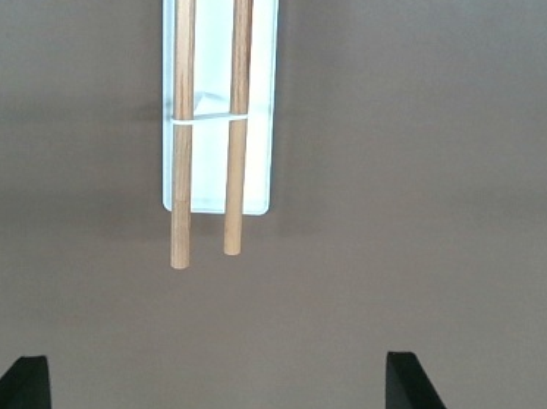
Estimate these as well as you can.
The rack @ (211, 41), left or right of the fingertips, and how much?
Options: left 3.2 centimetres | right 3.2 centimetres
left 3.2 centimetres
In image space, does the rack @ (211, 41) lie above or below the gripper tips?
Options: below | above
above
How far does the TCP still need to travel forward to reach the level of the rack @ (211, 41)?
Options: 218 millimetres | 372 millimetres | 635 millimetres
372 millimetres
